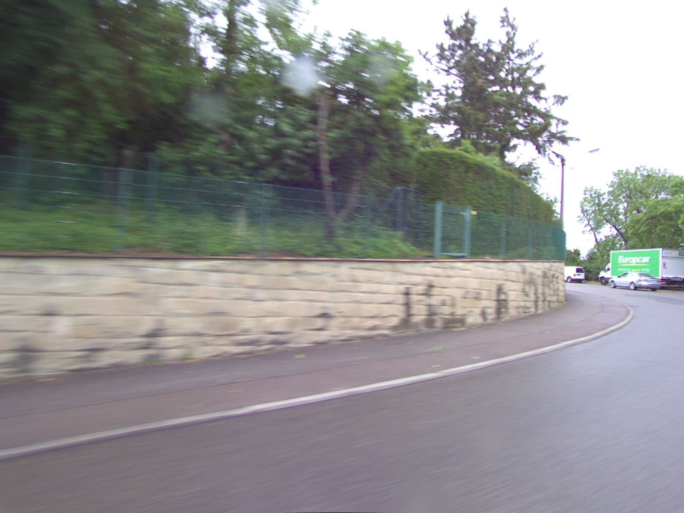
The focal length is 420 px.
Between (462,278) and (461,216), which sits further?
(461,216)

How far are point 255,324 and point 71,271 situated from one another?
2.89 m

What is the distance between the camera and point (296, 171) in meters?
9.04

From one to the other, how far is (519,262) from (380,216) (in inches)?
187

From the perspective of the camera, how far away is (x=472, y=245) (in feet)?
39.8

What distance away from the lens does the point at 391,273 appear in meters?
9.19

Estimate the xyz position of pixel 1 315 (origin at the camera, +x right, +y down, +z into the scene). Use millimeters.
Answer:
(-4486, 744, 5484)

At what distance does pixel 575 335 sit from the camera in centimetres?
940

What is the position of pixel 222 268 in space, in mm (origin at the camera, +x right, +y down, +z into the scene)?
(-2013, 201, 7084)

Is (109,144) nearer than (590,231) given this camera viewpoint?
Yes

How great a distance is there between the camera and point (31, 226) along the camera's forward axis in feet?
20.2

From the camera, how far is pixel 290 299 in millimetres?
7718

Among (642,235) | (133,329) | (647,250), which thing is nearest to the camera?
(133,329)

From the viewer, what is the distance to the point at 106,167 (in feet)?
31.9

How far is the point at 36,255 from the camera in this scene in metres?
5.75

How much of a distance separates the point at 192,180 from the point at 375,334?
18.4 ft

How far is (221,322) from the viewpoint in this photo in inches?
276

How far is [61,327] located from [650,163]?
64.9 metres

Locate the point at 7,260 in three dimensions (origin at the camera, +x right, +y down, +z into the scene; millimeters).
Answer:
(-4459, 46, 5553)

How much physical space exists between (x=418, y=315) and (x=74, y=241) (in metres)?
6.86

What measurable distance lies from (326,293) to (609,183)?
58.5 metres

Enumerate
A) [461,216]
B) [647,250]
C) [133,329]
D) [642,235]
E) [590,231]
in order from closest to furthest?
[133,329]
[461,216]
[647,250]
[642,235]
[590,231]
